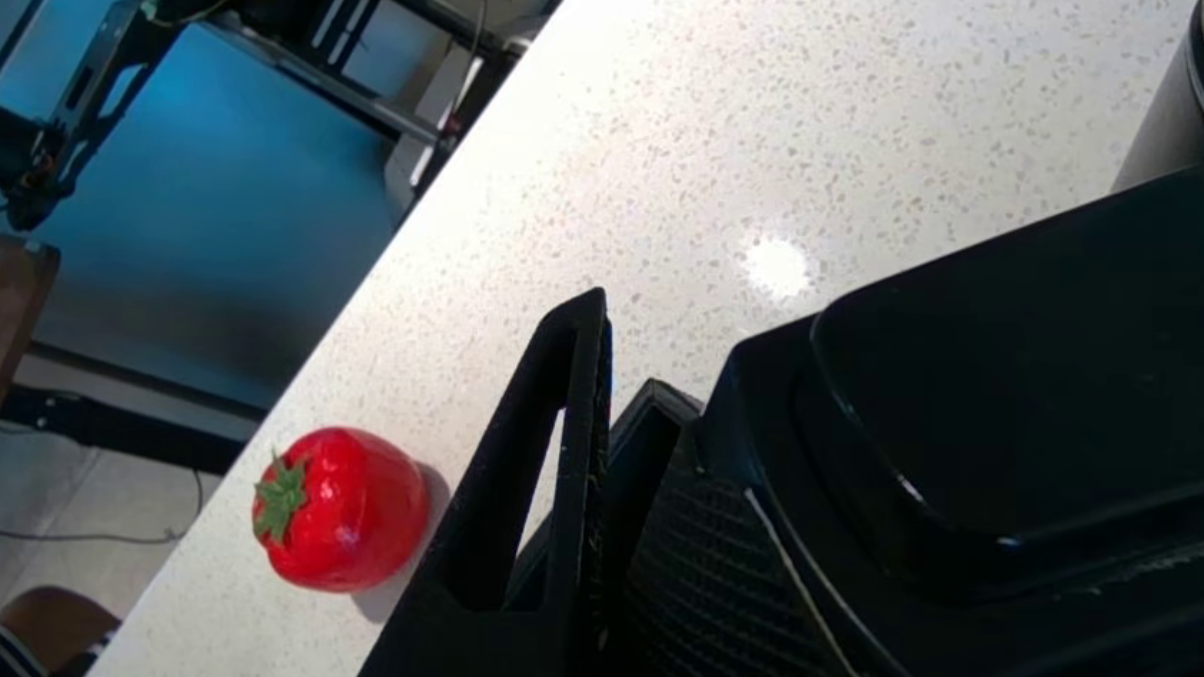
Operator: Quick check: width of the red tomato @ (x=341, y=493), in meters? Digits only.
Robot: 0.080
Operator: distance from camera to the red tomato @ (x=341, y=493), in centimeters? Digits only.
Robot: 41.6
